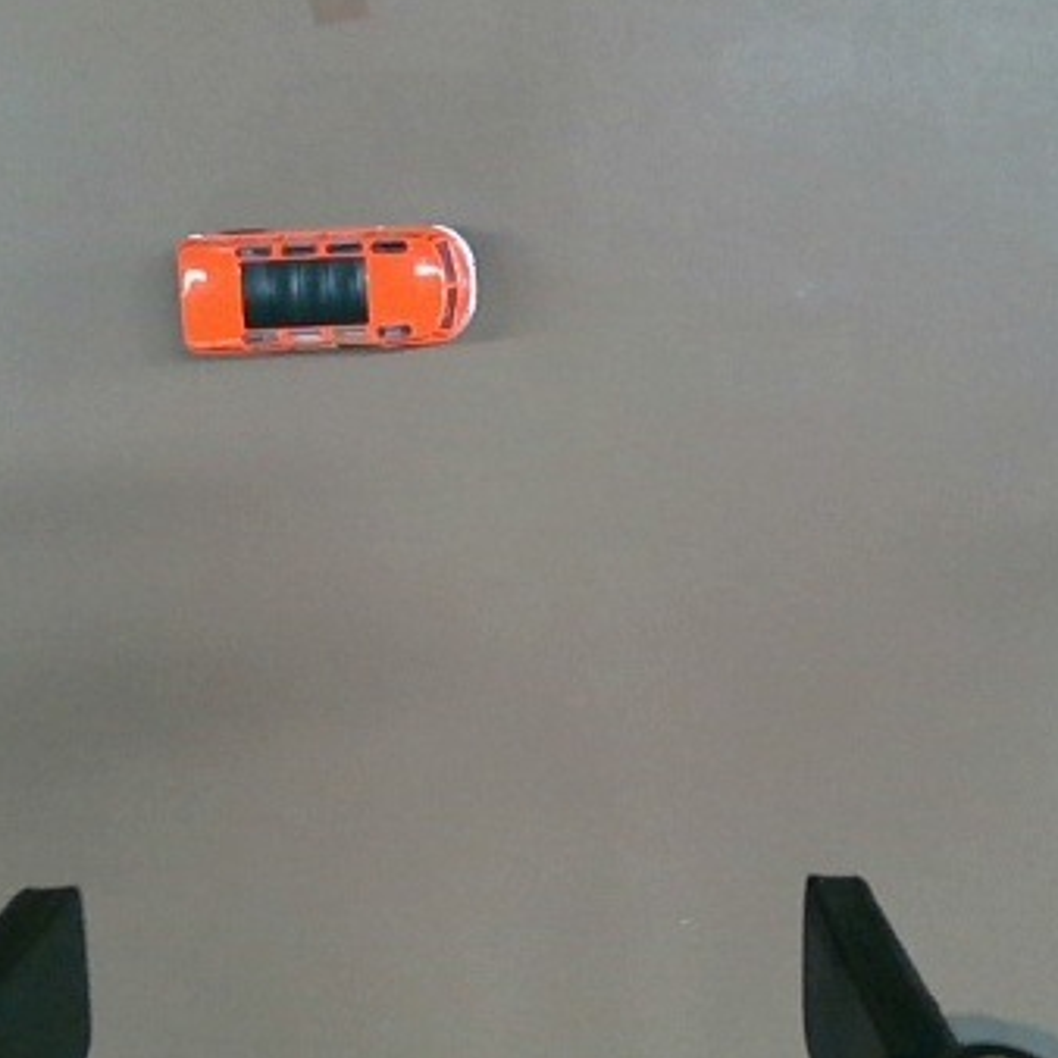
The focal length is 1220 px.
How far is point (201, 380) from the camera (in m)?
0.547
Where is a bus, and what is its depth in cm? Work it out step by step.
Location: (323, 289)
Opposite edges: (180, 293), (474, 285)
Apparent span = √((474 − 180)² + (293 − 285)²) = 294 px
Actual span ≈ 12.1 cm
Depth = focal length × actual span ÷ apparent span = 1220 × 12.1 ÷ 294 = 50.2 cm
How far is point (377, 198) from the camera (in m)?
0.537
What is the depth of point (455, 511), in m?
0.565
